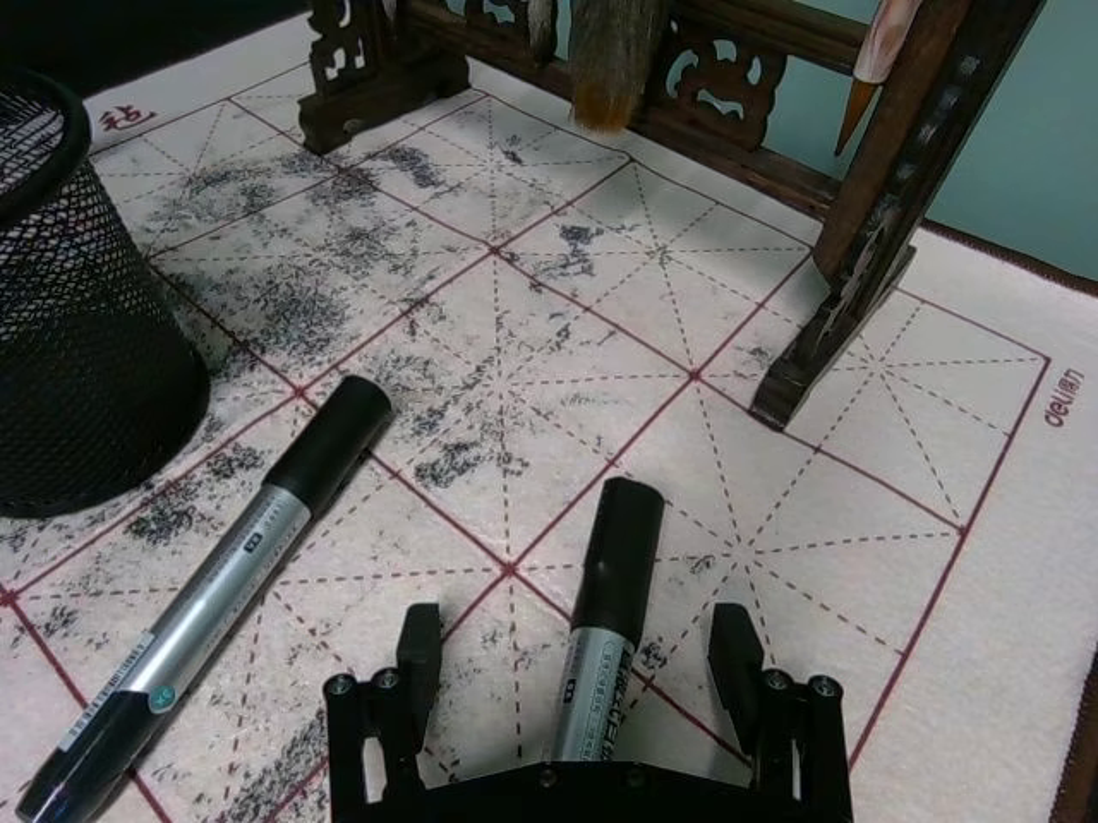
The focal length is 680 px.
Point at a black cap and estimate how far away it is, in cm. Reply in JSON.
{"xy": [611, 600], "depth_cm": 17.8}
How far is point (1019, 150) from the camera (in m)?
0.28
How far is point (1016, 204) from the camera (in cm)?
29.0
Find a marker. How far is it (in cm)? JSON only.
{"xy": [90, 762], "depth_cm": 15.4}
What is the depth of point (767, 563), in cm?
20.6
